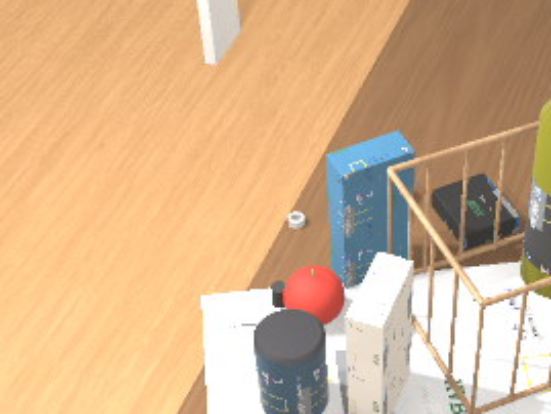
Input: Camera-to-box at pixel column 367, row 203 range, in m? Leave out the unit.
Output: 1.27
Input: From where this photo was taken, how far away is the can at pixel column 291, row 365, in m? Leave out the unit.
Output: 1.14
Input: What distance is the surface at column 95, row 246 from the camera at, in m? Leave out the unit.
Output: 2.55
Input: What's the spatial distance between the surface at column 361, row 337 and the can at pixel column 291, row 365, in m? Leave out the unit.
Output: 0.09
